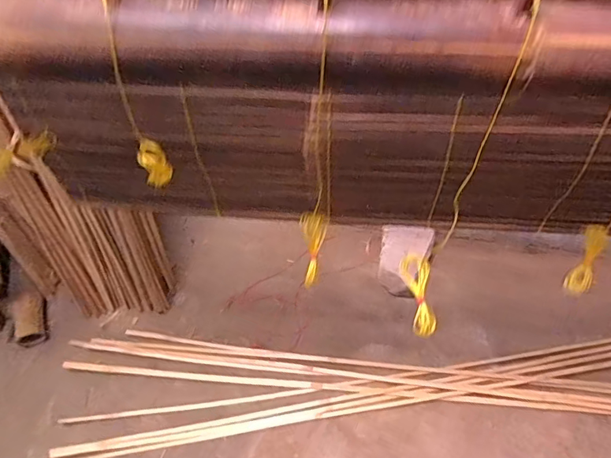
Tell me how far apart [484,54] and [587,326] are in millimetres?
1047

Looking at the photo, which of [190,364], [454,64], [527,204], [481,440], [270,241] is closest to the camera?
[454,64]

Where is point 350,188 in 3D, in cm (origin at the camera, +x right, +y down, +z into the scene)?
(6.0, -5.3, 61.4)

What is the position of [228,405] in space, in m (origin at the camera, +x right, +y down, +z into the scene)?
(-0.174, 0.401, 1.056)

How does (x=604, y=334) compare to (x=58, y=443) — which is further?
(x=604, y=334)

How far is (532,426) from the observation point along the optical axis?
3.305 ft

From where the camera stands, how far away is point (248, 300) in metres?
1.229

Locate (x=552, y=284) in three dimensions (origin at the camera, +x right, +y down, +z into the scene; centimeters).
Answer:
(63.9, 14.2, 119.9)

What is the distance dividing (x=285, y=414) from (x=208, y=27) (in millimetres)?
896

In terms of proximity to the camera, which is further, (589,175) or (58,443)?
(58,443)

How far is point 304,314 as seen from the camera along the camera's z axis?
1191 mm

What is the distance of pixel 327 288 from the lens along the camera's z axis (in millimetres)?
1230

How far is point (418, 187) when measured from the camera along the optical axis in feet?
1.973

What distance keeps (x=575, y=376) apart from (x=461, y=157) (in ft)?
2.593

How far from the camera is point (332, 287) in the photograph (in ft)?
4.048

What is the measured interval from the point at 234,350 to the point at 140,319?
258 millimetres

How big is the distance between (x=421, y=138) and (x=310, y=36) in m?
0.224

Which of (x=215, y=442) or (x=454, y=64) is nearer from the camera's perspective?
(x=454, y=64)

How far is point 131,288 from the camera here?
115.8 centimetres

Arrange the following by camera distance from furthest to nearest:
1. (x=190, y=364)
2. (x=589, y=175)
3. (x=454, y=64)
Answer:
(x=190, y=364) → (x=589, y=175) → (x=454, y=64)

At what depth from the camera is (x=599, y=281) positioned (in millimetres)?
1220

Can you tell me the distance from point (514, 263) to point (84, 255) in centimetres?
109.6

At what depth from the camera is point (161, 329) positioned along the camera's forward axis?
115.6 cm
